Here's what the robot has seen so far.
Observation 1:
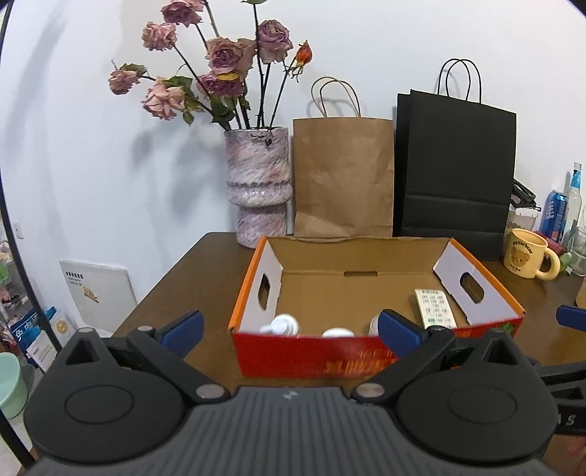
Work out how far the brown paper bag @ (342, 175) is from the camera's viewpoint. 51.7 centimetres
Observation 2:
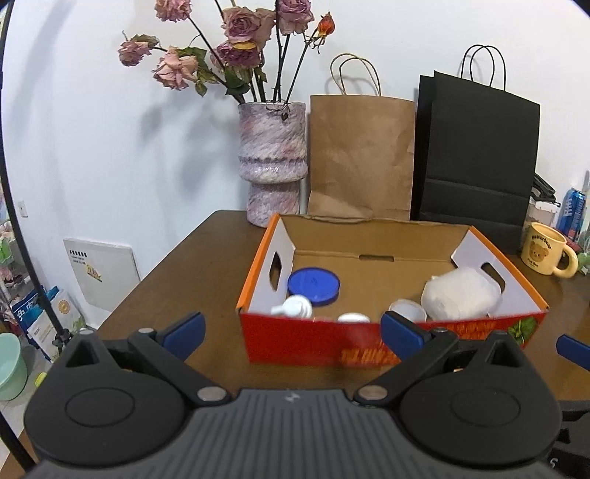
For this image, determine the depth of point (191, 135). 58.4 centimetres
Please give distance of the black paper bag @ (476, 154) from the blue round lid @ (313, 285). 37.7 centimetres
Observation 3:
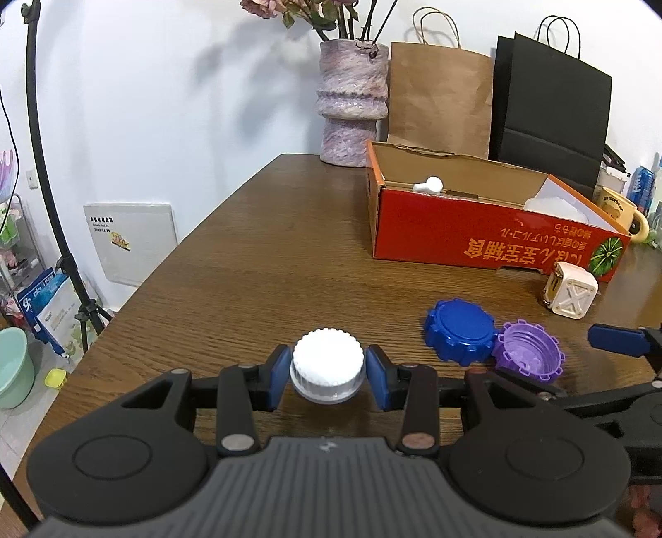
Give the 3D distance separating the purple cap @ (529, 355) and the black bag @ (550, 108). 51.6 centimetres
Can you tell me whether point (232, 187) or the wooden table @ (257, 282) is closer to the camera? The wooden table @ (257, 282)
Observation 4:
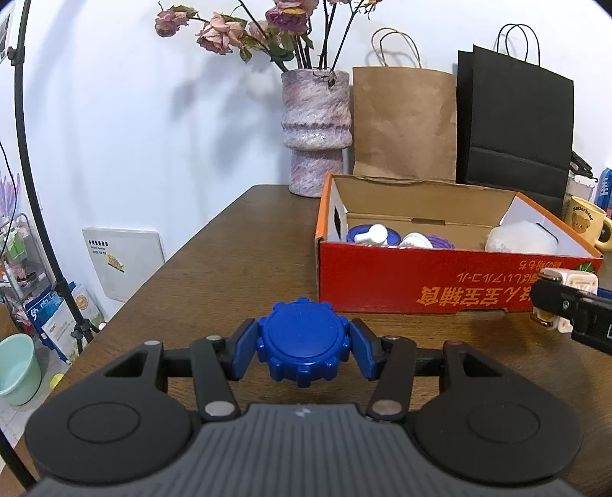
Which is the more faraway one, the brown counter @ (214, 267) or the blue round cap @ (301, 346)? The brown counter
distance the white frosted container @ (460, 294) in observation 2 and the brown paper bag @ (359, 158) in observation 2 32.4 centimetres
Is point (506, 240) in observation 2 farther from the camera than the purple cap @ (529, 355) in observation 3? Yes
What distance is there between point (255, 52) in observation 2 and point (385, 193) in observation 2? 33.7 centimetres
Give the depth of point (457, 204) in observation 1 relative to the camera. 45.9 centimetres
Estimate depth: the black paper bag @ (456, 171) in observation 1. 43.8 centimetres
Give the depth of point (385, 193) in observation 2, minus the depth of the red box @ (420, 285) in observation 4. 27.3 centimetres
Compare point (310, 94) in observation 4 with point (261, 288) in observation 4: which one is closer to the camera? Point (261, 288) in observation 4
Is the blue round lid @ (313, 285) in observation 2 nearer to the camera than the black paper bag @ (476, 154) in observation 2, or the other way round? The blue round lid
